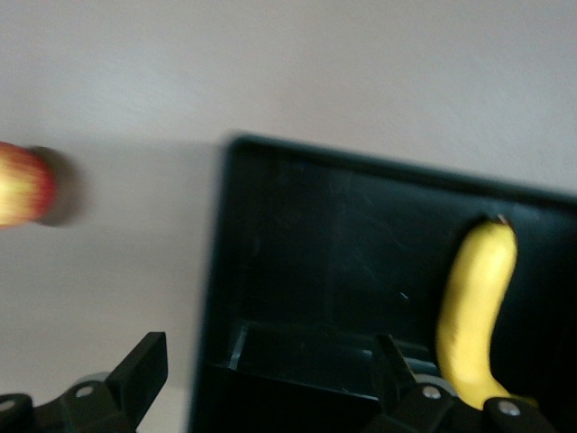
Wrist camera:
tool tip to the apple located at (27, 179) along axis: 12 centimetres
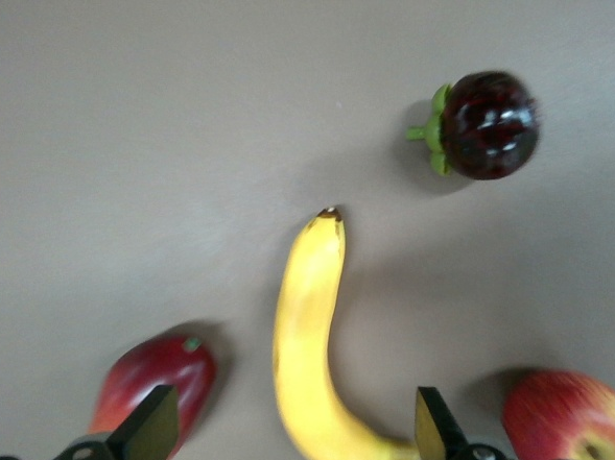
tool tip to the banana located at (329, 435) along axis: 9 centimetres
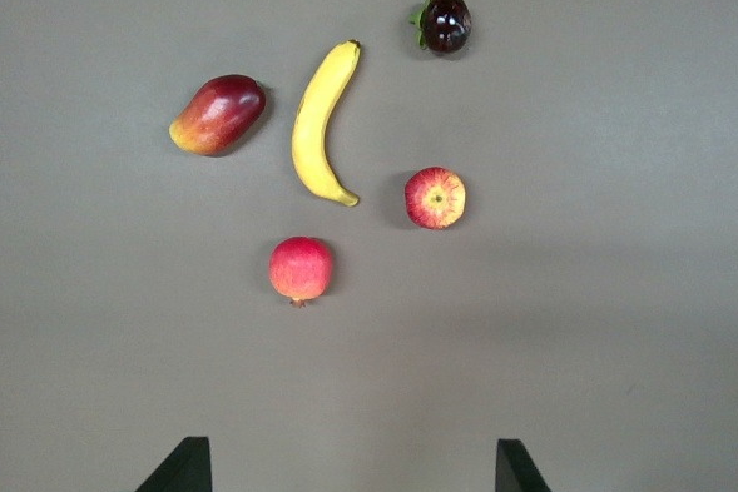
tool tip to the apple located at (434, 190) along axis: 41 centimetres
